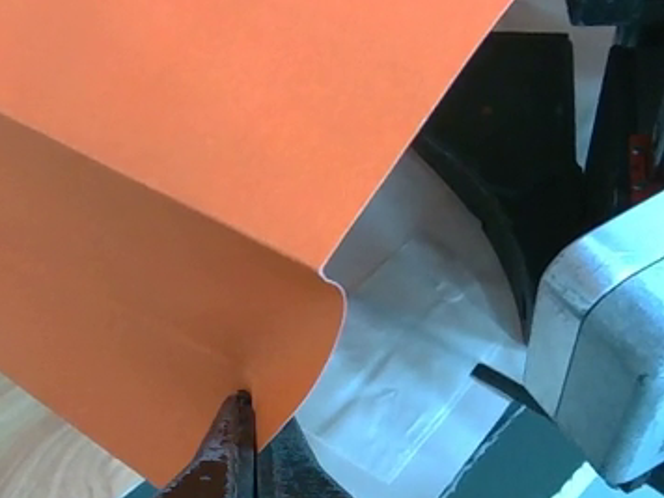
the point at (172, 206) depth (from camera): 92 millimeters
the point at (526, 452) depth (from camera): 449 millimeters
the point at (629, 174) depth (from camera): 173 millimeters
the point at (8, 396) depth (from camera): 309 millimeters
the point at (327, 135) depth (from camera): 91 millimeters
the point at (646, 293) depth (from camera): 116 millimeters
